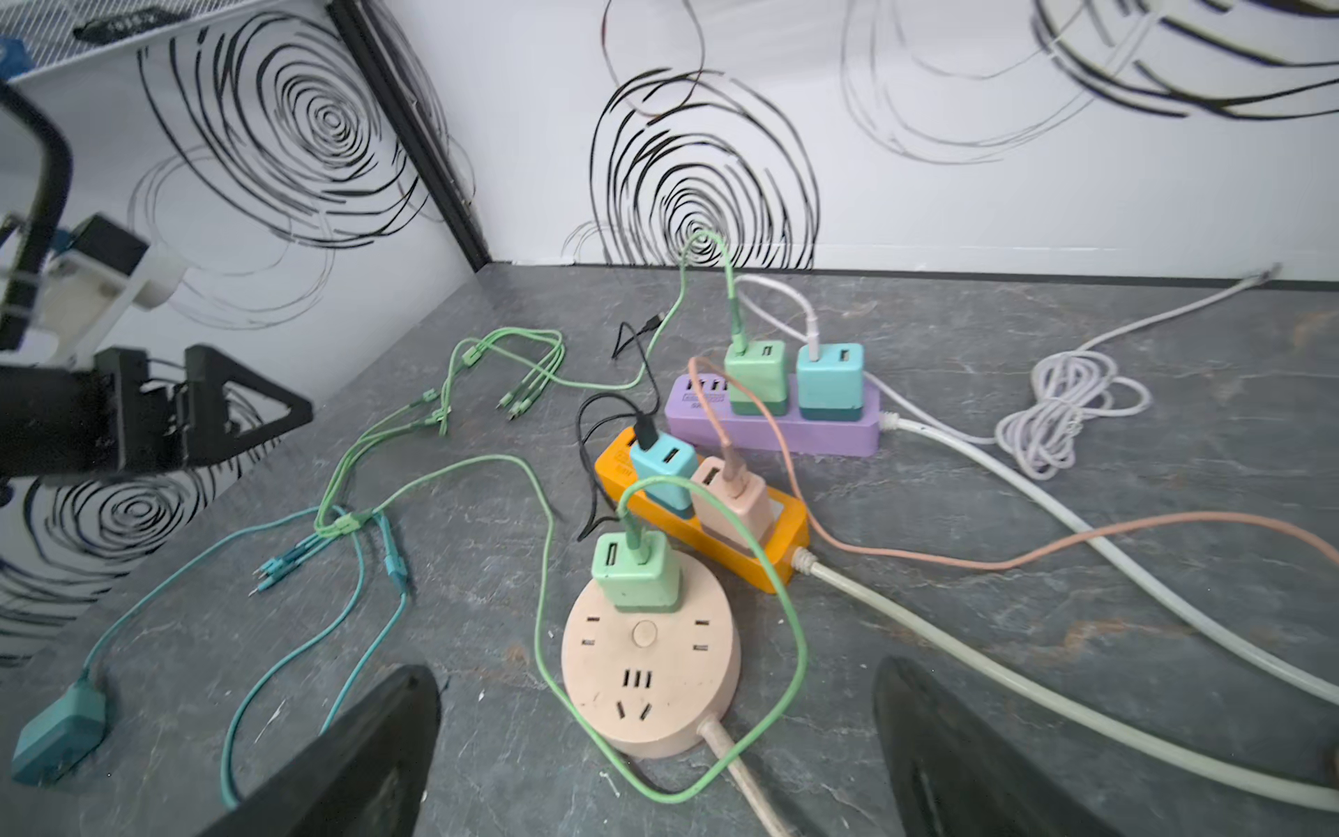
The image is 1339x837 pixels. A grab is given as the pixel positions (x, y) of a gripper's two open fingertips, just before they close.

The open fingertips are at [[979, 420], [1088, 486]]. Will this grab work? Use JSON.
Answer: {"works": true}

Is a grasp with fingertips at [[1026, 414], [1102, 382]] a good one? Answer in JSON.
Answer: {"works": false, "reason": "too_narrow"}

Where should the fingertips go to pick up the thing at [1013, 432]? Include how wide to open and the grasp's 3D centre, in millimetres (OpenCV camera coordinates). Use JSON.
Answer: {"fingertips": [[1014, 390], [1107, 439]], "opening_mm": 58, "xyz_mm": [267, -1, 310]}

